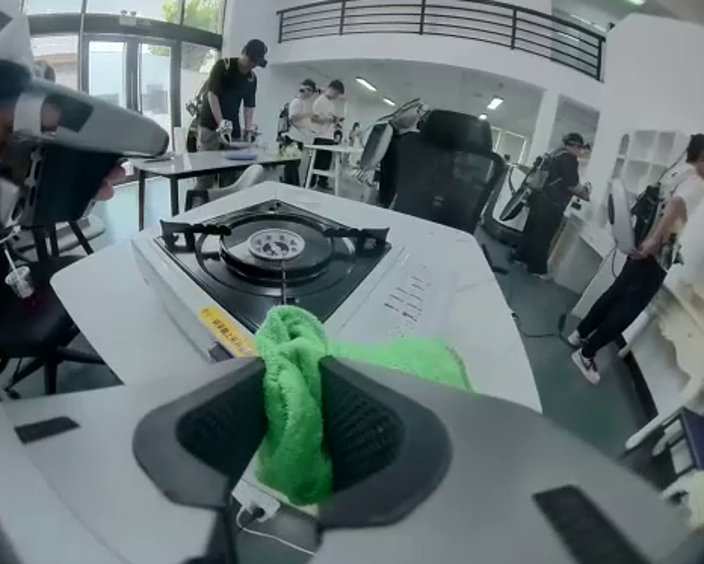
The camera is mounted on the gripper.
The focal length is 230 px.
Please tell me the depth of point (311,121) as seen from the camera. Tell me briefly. The depth at point (311,121) is 2.72 metres.
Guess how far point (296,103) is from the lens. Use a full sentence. In this image, the depth of point (296,103) is roughly 2.36 metres.
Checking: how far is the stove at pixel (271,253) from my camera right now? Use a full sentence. The camera is separated from the stove at pixel (271,253) by 0.23 metres.
